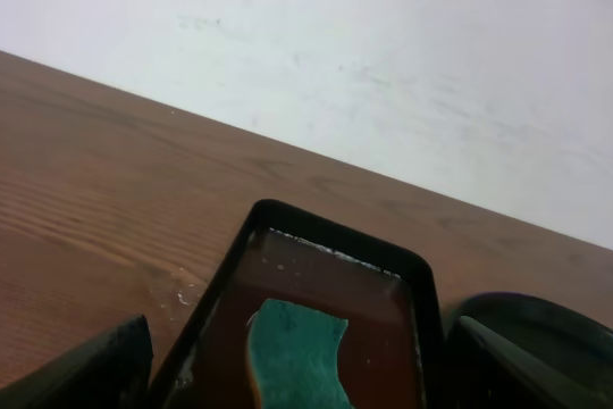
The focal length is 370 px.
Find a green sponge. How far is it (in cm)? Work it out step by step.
Position in the image: (297, 358)
Edges: (248, 353), (337, 353)
Apparent size = 337 - 248 = 89 px
Real size ≈ 6.3 cm
Depth = focal length * real size / apparent size = 370 * 6.3 / 89 = 26.2 cm
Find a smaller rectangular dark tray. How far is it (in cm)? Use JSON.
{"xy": [333, 245], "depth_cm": 37.9}
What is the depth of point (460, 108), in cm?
54.5
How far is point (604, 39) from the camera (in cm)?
49.2
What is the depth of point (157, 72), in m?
0.53
